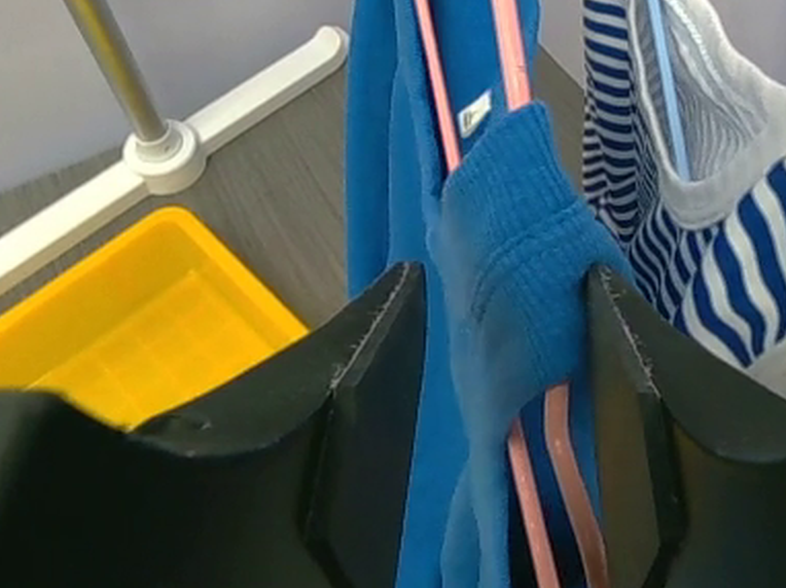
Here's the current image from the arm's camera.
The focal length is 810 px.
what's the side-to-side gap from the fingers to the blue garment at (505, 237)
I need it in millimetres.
right by 1 millimeter
